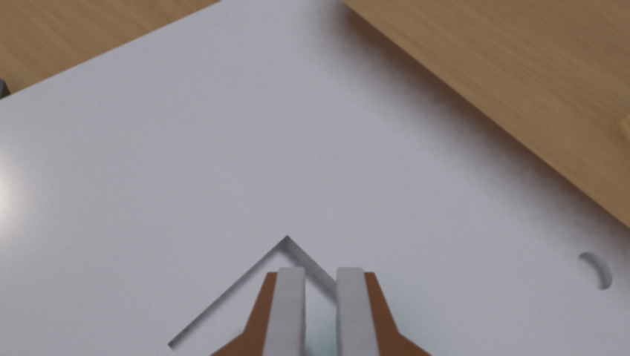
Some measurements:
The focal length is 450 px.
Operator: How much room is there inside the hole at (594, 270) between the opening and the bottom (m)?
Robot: 0.003
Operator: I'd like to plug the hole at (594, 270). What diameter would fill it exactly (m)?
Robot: 0.014
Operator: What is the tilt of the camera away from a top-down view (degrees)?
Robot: 34
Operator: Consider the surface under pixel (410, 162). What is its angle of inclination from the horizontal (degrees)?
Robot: 0
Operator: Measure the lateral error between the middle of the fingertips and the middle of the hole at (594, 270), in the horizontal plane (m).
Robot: 0.109
